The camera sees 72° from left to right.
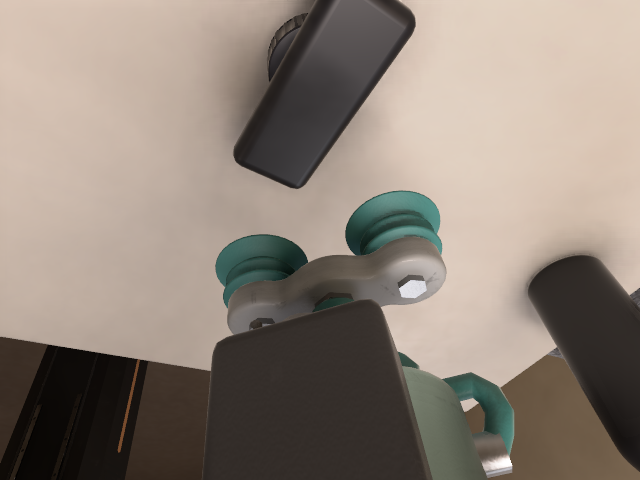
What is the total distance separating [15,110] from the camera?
25.8cm

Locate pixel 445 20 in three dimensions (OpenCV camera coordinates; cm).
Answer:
(7.1, -12.4, 25.0)

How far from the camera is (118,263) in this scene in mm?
348

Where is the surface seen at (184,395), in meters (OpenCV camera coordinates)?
(-0.620, 0.711, 2.017)

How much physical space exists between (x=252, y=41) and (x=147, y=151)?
0.325ft

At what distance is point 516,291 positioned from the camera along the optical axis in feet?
1.409

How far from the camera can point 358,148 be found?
11.83 inches

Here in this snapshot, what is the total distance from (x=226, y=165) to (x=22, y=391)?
2074mm

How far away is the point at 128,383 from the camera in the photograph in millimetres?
891

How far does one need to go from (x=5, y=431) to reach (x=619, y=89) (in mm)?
2625

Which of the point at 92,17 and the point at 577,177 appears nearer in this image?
the point at 92,17

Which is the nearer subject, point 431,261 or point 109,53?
point 431,261

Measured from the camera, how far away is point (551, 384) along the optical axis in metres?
1.897

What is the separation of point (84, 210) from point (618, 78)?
1.213 feet

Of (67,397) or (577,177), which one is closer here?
(577,177)

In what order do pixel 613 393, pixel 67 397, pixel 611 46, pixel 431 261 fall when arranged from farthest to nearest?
pixel 67 397
pixel 613 393
pixel 611 46
pixel 431 261

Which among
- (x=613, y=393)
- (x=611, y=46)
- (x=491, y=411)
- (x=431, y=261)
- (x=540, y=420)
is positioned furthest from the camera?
(x=540, y=420)

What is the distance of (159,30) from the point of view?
23.7cm

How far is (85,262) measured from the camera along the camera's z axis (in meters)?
0.343

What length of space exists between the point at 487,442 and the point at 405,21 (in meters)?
0.192

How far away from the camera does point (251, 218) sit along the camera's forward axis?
1.088 ft

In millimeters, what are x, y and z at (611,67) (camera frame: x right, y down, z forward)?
(185, -110, 280)
